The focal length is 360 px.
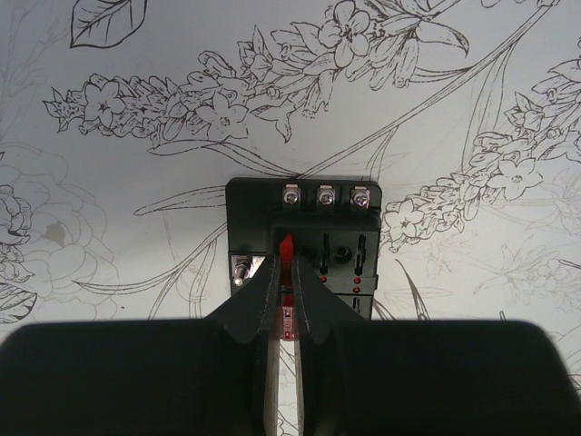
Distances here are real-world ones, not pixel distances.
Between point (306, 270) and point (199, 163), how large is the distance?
0.252ft

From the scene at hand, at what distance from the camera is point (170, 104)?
15.5 centimetres

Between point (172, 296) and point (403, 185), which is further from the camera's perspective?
point (172, 296)

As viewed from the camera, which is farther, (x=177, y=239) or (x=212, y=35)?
(x=177, y=239)

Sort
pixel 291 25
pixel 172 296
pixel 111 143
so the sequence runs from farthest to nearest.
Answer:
pixel 172 296, pixel 111 143, pixel 291 25

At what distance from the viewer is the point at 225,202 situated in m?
0.169

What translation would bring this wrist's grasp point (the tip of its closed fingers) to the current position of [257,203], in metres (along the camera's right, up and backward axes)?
(-0.009, 0.025, -0.013)

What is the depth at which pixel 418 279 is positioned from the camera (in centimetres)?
17.7

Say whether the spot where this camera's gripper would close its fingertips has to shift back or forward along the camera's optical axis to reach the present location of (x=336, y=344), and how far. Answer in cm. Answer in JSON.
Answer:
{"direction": "back", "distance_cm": 11.7}

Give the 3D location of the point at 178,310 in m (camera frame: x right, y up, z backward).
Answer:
(-0.061, -0.049, -0.192)

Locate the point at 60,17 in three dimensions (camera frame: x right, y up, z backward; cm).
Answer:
(-9.5, 8.3, -14.5)

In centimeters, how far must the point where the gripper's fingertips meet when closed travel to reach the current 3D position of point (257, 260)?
2.4

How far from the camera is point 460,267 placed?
0.570 ft

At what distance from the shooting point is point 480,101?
0.147 m

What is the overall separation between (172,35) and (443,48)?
4.33 inches

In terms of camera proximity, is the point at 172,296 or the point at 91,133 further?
the point at 172,296

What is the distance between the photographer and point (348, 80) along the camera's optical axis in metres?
0.147

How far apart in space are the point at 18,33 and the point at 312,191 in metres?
0.141

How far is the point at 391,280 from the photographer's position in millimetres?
178

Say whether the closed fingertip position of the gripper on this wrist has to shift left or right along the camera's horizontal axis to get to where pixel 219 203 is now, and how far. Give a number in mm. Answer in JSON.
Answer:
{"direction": "left", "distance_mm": 28}

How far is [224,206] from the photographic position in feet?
0.557

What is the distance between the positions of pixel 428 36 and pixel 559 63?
0.175ft

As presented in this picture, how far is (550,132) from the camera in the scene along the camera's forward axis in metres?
0.150

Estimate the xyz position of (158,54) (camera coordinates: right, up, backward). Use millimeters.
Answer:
(-56, 69, -148)

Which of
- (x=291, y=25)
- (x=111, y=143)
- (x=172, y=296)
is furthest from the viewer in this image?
(x=172, y=296)

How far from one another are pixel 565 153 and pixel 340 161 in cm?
9.7

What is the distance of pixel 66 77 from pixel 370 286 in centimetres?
16.3
